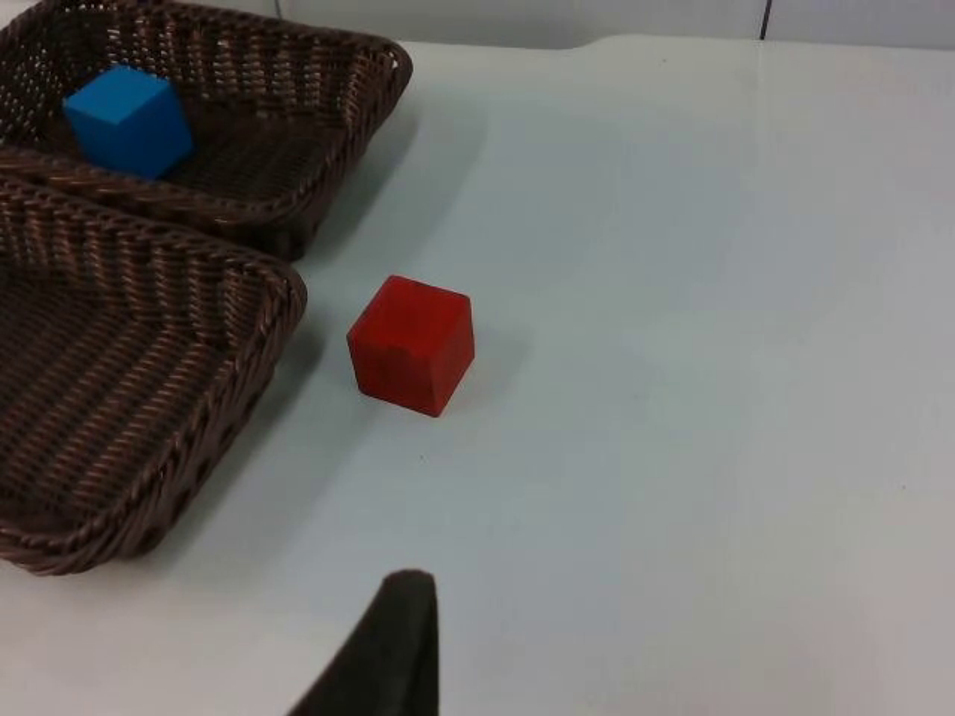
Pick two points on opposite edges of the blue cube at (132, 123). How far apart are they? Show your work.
Real span ~ 6.8 cm
Edges: (83, 148), (177, 101)
Span in the image = sqrt((177 - 83)**2 + (148 - 101)**2) = 105 px
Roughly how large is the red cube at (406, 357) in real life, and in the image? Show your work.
Real span ~ 6.5 cm
Edges: (392, 401), (430, 286)
Span in the image = sqrt((430 - 392)**2 + (401 - 286)**2) = 121 px
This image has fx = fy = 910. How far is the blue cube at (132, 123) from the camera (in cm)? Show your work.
Distance from the camera = focal length * real span / span in the image = 910 * 6.8 / 105 = 58.9 cm
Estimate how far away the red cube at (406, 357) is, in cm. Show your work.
Distance from the camera = focal length * real span / span in the image = 910 * 6.5 / 121 = 48.9 cm
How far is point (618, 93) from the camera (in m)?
0.68
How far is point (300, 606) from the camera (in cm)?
42.2
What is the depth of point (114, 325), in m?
0.53
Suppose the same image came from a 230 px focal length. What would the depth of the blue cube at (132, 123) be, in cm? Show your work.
Distance from the camera = focal length * real span / span in the image = 230 * 6.8 / 105 = 14.9 cm
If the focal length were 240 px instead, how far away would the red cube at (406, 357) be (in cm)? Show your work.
Distance from the camera = focal length * real span / span in the image = 240 * 6.5 / 121 = 12.9 cm
